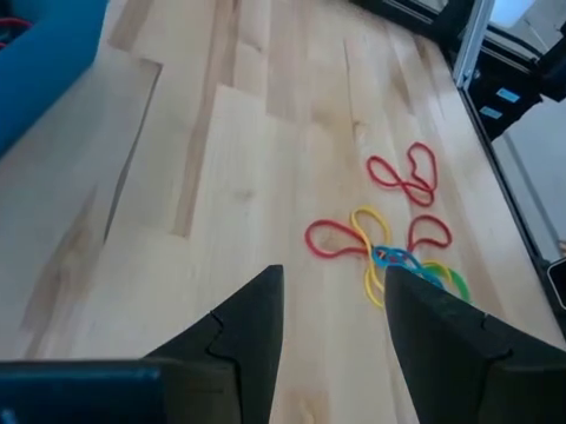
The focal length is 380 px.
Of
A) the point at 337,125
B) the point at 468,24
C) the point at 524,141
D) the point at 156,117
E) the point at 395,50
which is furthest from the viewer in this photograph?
the point at 524,141

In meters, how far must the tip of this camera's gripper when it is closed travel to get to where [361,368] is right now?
0.141

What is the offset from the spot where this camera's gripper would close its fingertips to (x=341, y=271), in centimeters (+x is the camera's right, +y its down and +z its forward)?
(2.5, 2.1, 15.2)

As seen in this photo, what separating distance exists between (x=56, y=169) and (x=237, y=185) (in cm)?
10.8

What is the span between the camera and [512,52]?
24.94 inches

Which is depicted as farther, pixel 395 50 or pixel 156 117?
pixel 395 50

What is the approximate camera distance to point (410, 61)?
503mm

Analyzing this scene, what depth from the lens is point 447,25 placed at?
1.868ft

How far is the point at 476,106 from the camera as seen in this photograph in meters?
0.658

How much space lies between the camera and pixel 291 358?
21.3cm

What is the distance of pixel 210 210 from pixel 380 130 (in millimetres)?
211

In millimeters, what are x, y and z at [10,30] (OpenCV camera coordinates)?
(-176, -117, 254)

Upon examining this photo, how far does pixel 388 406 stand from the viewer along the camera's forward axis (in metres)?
0.217

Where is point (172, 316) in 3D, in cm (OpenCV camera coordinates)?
(-5.8, 5.5, 20.2)

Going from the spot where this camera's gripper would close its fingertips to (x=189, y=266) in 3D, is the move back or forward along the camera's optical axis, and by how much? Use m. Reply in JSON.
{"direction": "forward", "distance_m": 0.112}

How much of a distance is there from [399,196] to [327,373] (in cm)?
17.6

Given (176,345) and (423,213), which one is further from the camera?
(423,213)

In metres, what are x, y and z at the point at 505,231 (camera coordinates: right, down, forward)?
(0.219, 0.019, 0.365)

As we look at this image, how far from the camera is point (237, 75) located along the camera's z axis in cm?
33.9

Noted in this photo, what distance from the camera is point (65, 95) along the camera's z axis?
25.6cm

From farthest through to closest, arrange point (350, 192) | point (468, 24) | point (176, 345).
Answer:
point (468, 24), point (350, 192), point (176, 345)

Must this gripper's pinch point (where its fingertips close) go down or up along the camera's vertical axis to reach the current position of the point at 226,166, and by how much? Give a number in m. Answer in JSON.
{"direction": "up", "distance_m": 0.052}

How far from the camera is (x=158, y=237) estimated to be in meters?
0.224

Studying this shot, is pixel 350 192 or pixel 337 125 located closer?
pixel 350 192

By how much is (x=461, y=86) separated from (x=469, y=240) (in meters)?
0.289

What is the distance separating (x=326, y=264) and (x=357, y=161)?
11.8cm
